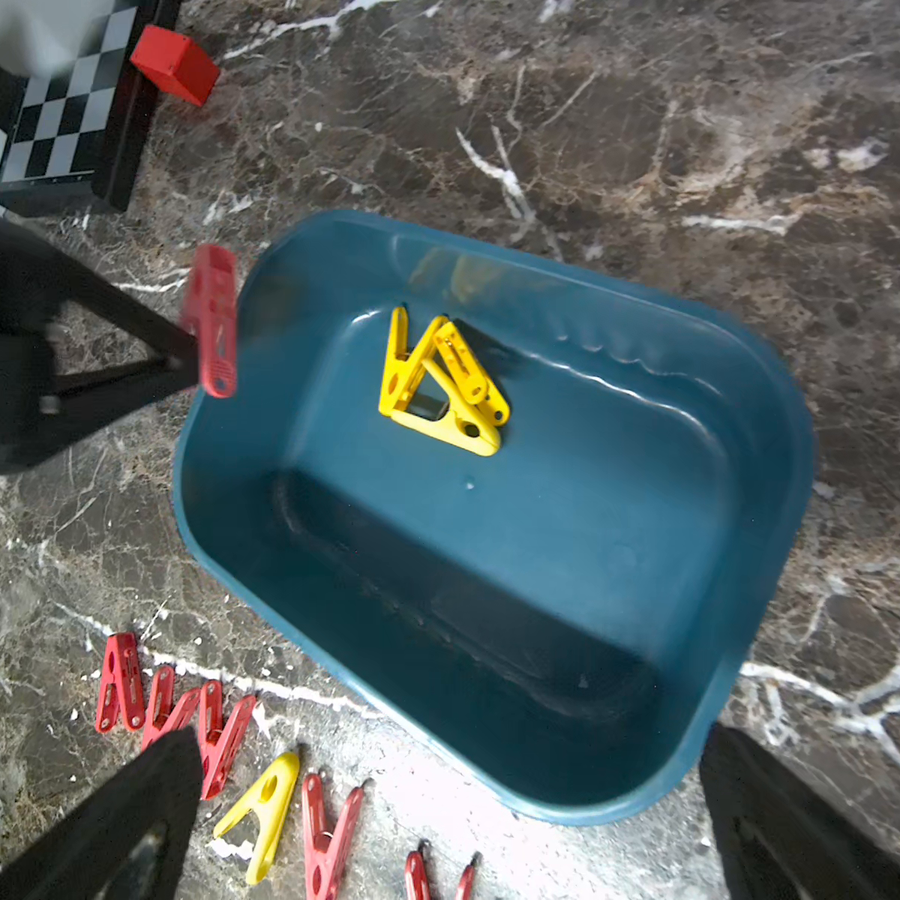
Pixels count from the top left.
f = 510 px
What's the planar correction from the current tool axis to the yellow clothespin at pixel (265,798)? Use inches. Count right and down as positive.
[-3.7, 6.8]
I'm aiming for the red clothespin at pixel (325,848): left or right from here?
left
What is the forward (approach-axis) distance from the jaw tips to the red clothespin at pixel (325,848)? Use inches.
3.2
Please tell me the depth of the yellow clothespin at pixel (265,798) as seen from the camera. Use inches.
10.3
